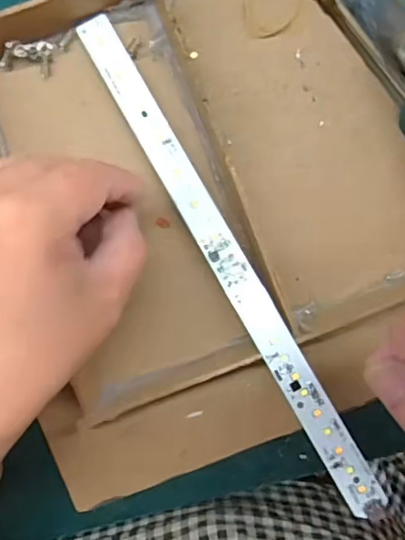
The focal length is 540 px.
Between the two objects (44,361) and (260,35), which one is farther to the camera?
(260,35)

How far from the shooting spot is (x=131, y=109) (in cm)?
28.6

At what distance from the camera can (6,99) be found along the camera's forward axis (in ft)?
0.954

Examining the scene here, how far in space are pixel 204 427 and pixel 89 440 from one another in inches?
2.54

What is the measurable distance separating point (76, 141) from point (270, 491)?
0.757 feet

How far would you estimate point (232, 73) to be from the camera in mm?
300

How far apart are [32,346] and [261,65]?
0.198 meters

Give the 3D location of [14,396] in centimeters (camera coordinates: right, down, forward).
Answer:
(-6.9, 4.6, 19.8)

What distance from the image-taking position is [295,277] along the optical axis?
302 mm

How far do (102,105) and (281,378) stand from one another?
0.564 feet

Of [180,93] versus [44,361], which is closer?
[44,361]

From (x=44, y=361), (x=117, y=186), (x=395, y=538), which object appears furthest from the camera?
(x=395, y=538)

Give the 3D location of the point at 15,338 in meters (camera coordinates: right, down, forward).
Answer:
(-0.066, 0.024, 0.191)

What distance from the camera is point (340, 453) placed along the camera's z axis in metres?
0.258

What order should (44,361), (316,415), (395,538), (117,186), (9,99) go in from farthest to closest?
(395,538) → (9,99) → (316,415) → (117,186) → (44,361)

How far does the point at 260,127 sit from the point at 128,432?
0.604 ft

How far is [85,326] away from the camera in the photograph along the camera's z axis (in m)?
0.208

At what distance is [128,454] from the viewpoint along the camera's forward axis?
0.301 meters

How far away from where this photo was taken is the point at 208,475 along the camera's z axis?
307mm

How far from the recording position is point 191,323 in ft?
1.005

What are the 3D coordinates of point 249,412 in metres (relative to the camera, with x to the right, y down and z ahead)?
(0.026, 0.080, 0.302)

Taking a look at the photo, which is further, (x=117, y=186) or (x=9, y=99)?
(x=9, y=99)

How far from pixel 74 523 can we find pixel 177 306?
0.140m
